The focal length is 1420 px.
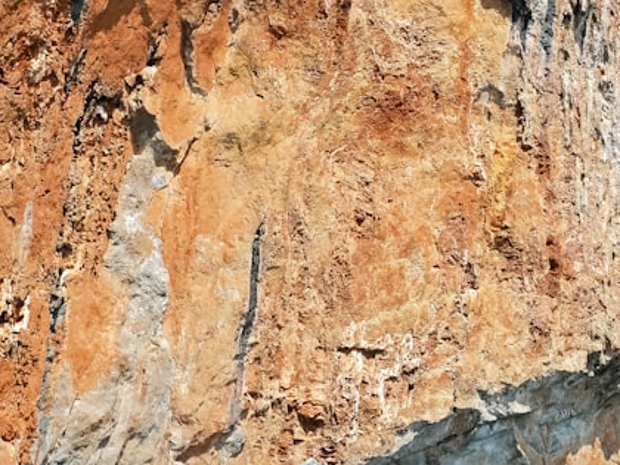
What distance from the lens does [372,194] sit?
20306 millimetres

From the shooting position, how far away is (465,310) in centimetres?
2031

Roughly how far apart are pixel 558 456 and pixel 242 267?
6070 millimetres

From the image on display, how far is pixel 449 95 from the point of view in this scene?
67.9ft

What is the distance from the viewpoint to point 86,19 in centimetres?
1816

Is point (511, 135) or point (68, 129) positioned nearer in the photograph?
point (68, 129)

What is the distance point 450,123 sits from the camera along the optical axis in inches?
812

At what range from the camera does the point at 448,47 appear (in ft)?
68.2

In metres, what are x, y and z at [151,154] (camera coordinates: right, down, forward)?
(-2.15, -1.06, 19.23)

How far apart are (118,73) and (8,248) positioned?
319 cm

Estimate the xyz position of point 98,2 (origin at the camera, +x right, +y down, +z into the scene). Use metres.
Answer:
(-2.74, -2.98, 18.34)

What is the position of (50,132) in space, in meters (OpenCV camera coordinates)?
(-3.21, -1.24, 17.58)

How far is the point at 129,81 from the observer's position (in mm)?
18949

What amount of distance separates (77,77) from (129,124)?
1221 millimetres

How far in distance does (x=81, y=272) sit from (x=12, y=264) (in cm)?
146

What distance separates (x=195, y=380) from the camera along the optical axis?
1895cm

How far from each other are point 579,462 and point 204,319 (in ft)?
22.7

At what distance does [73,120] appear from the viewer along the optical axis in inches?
709

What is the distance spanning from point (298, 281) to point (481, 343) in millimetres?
2789
